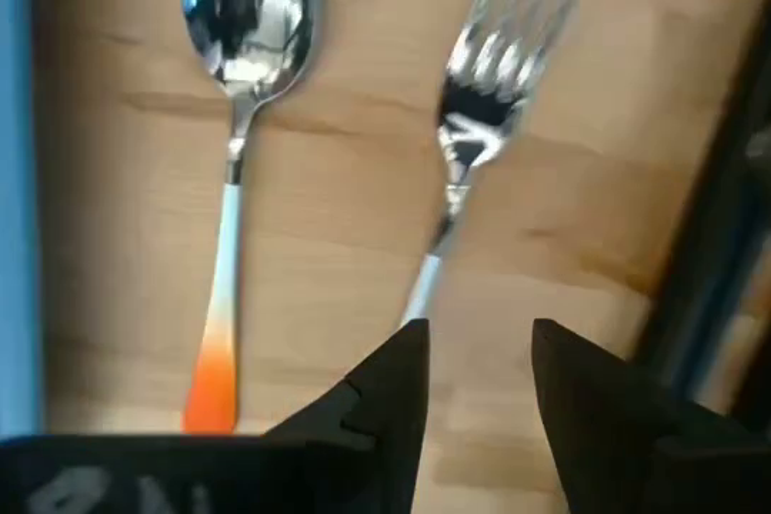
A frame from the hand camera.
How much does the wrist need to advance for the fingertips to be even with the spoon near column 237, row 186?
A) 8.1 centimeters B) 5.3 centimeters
B) 5.3 centimeters
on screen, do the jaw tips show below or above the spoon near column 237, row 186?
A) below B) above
A) below
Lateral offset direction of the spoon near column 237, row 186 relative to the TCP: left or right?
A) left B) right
A) left
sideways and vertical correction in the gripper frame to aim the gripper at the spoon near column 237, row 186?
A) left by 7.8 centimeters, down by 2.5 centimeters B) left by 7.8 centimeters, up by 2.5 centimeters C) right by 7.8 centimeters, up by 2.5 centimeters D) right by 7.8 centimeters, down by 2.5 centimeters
B) left by 7.8 centimeters, up by 2.5 centimeters
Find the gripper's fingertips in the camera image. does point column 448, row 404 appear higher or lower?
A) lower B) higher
A) lower
